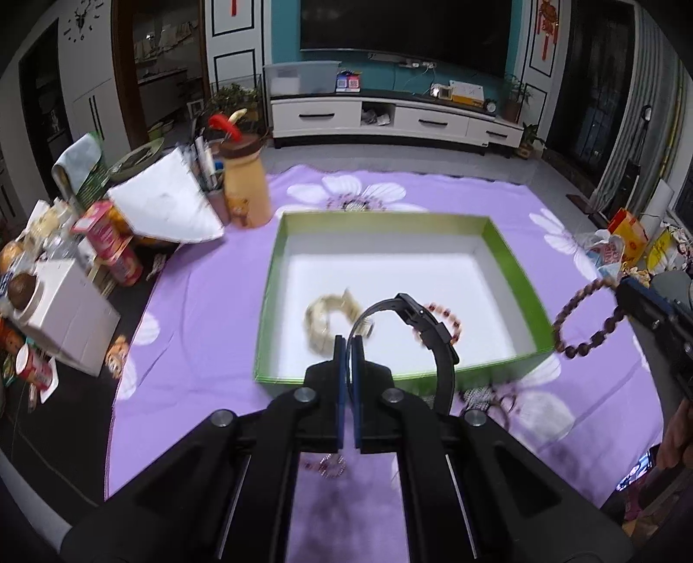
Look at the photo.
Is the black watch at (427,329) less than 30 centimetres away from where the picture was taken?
Yes.
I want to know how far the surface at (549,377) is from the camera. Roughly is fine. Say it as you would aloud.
Twenty-four centimetres.
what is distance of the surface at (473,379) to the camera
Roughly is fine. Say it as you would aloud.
Twenty centimetres.
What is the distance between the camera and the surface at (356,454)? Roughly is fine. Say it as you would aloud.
Twenty centimetres.
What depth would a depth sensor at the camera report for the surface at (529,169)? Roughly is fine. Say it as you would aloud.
One hundred eighty-three centimetres.
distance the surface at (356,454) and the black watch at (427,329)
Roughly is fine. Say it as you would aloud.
Fifteen centimetres.
